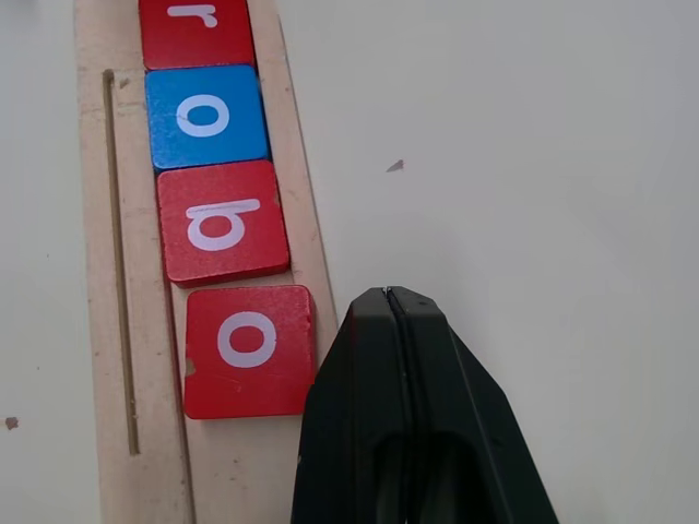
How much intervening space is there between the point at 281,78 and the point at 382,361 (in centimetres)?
8.4

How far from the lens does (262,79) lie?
114 mm

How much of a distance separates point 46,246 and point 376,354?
0.281 ft

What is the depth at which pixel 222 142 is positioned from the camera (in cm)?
10.4

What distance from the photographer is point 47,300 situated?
10.0 cm

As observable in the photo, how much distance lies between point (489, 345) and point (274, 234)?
0.208 ft

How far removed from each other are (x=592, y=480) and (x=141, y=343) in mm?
114

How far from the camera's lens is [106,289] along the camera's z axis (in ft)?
0.319

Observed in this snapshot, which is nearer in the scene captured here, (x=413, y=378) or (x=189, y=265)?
(x=413, y=378)

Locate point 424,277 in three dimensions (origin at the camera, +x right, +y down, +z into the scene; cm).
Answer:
(2.2, 0.4, 11.6)

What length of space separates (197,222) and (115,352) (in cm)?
3.4

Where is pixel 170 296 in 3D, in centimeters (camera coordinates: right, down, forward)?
(-4.0, 0.8, 9.9)

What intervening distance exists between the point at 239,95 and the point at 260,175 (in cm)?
2.2

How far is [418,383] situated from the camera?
6.4 centimetres

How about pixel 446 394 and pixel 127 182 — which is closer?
pixel 446 394

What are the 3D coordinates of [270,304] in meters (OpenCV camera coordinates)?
(-0.016, 0.009, 0.095)

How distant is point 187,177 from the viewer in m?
0.101

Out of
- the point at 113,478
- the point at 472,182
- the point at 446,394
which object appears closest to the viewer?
the point at 446,394

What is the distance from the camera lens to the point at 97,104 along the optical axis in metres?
0.106

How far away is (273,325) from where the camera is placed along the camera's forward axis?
3.69 inches

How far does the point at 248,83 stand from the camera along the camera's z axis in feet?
0.359

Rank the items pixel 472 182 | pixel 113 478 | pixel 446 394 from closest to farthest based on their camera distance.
pixel 446 394 → pixel 113 478 → pixel 472 182
